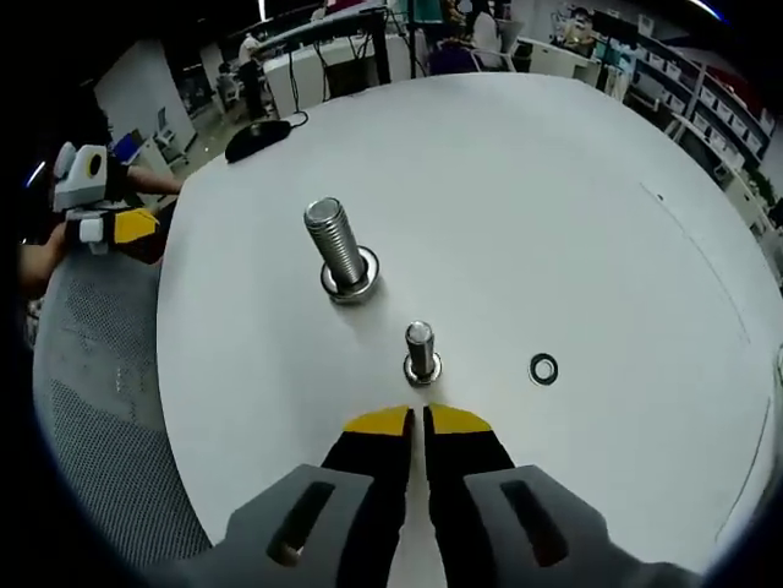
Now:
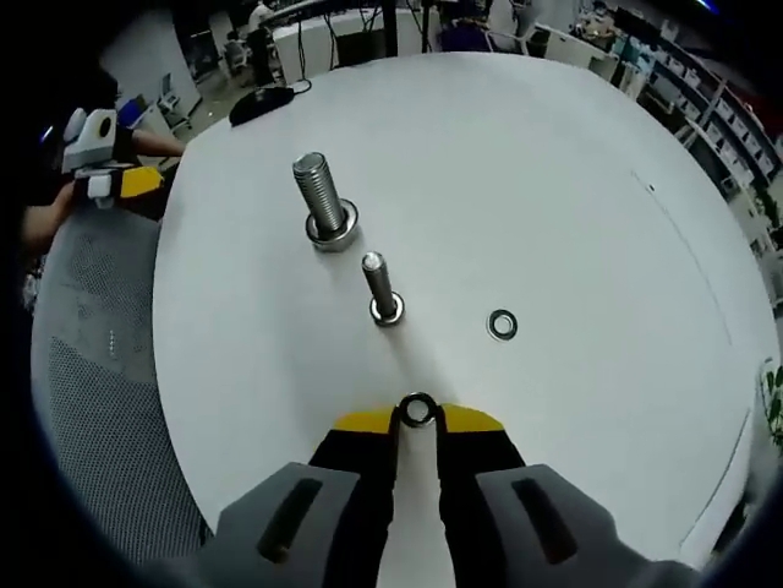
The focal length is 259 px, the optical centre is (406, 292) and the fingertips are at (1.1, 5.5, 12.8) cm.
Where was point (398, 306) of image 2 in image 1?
[436, 365]
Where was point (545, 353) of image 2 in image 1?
[584, 390]
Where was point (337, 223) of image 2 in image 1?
[356, 275]
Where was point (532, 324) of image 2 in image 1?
[570, 363]
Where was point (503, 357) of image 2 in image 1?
[545, 399]
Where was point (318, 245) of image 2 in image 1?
[336, 299]
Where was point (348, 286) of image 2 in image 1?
[371, 339]
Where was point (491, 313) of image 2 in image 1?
[531, 359]
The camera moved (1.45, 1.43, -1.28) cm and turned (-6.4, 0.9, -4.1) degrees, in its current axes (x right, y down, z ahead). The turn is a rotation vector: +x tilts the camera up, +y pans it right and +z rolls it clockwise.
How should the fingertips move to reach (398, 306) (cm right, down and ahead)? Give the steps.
Same point in image 1: (436, 365)
Lens distortion: small
Without the rotation = (436, 365) rotated by (6.4, -0.9, 4.1) degrees = (427, 336)
Disparity in y = 336 − 306 = 30 px
Pixels from centre = 336 − 292 = 44 px
Depth = (focal length × move down − pixels from centre × move ahead) / disparity = (259 × 1.43 − 44 × (-1.28)) / 30 = (370.37 − (-56.32)) / 30 = 426.69 / 30 = 14.2 cm
Right of the camera = (x − centre x) × depth / focal length = (398 − 406) × 14.2 / 259 = -0.4 cm
Down from the camera = (y − centre y) × depth / focal length = (306 − 292) × 14.2 / 259 = 0.8 cm
From the fingertips = (right, down, depth) − fingertips = (-0.4, 0.8, 14.2) − (1.1, 5.5, 12.8) = (-1.5, -4.7, 1.4) cm
Would closing now pinch that exact spot? no
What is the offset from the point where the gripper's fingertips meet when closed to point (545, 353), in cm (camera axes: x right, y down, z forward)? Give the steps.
Same point in image 1: (584, 390)
Lens distortion: too large to triangulate
Depth ≈ 13.8 cm
Right of the camera ≈ 8.4 cm
Down from the camera ≈ 3.7 cm
From the fingertips = (right, down, depth) − fingertips = (8.4, 3.7, 13.8) − (1.1, 5.5, 12.8) = (7.3, -1.8, 1.0) cm
Would closing now pinch that exact spot? no
